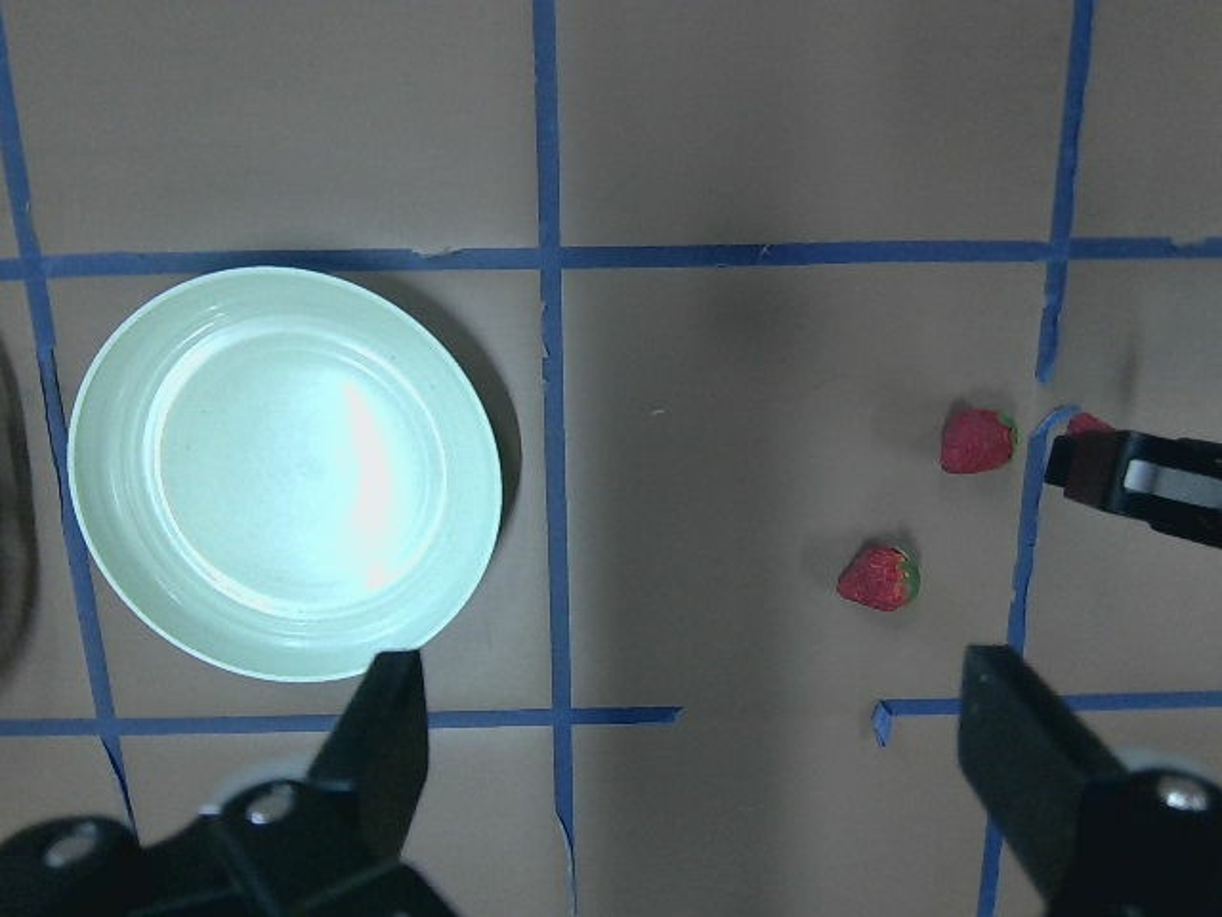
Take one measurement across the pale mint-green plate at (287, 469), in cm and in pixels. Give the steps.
True span: about 19.6 cm
Edge pixels: (94, 555), (470, 390)
Span in pixels = sqrt((470 - 94)^2 + (555 - 390)^2) = 411 px
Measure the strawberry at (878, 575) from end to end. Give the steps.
True span: about 3.4 cm
Edge pixels: (849, 566), (917, 589)
Span in pixels = sqrt((917 - 849)^2 + (589 - 566)^2) = 72 px
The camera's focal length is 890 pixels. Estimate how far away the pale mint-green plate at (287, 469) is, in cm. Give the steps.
Depth = focal length * true span / span in pixels = 890 * 19.6 / 411 = 42.4 cm
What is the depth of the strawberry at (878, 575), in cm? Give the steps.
Depth = focal length * true span / span in pixels = 890 * 3.4 / 72 = 42.0 cm
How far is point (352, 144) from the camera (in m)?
0.404
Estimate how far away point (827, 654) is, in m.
0.471
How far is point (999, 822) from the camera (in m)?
0.132
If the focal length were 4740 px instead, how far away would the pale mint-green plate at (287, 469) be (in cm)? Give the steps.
Depth = focal length * true span / span in pixels = 4740 * 19.6 / 411 = 226.0 cm
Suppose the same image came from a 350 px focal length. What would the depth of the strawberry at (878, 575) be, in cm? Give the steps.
Depth = focal length * true span / span in pixels = 350 * 3.4 / 72 = 16.5 cm
